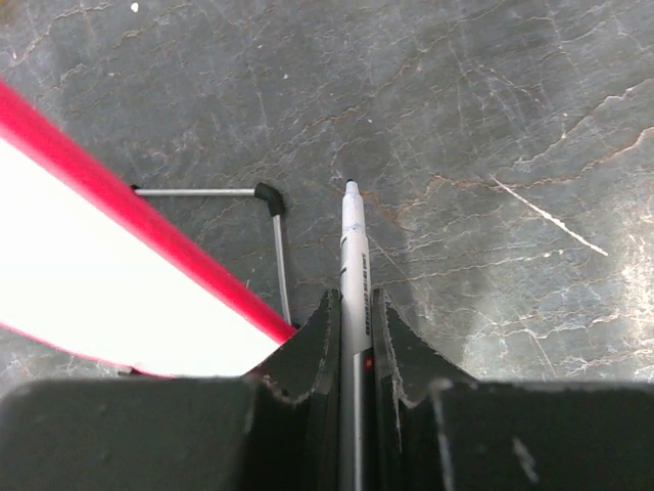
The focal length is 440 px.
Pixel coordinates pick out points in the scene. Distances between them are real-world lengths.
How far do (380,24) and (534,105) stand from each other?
94mm

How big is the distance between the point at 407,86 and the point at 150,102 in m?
0.20

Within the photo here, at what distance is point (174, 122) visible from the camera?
0.33m

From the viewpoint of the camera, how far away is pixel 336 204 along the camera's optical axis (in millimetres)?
277

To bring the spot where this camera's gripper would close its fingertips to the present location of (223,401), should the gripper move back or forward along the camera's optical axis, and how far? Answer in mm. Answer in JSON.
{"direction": "back", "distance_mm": 115}

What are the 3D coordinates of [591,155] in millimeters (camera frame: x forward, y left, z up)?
(200, -126, 43)

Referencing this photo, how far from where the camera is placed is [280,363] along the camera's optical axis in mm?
86

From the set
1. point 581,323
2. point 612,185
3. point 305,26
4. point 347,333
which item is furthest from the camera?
point 305,26

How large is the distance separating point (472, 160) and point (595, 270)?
84mm

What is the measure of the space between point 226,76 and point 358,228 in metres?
0.19

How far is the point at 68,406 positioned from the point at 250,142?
0.28m

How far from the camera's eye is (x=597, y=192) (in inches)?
7.99

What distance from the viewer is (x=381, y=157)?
25.5 centimetres

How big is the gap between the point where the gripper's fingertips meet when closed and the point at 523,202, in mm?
122

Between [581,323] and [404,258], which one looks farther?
[404,258]

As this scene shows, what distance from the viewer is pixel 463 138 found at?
9.02 inches

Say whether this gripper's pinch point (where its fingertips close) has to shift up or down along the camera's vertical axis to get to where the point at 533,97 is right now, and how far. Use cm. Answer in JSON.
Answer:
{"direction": "up", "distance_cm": 9.0}

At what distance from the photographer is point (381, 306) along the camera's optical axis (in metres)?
0.12

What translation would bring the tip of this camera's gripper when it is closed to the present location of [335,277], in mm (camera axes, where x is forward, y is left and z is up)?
(141, 5, -3)

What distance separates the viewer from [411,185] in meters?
0.25

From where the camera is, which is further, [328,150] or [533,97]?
[328,150]

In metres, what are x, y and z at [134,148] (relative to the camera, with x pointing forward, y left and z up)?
(0.357, 0.150, 0.075)

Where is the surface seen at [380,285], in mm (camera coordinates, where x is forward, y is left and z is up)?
(275, -34, -25)

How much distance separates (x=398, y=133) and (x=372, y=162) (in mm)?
23

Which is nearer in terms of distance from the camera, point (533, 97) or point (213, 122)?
point (533, 97)

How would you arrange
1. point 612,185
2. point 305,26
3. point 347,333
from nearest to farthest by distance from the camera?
point 347,333, point 612,185, point 305,26

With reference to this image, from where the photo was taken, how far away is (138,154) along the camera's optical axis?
0.36 metres
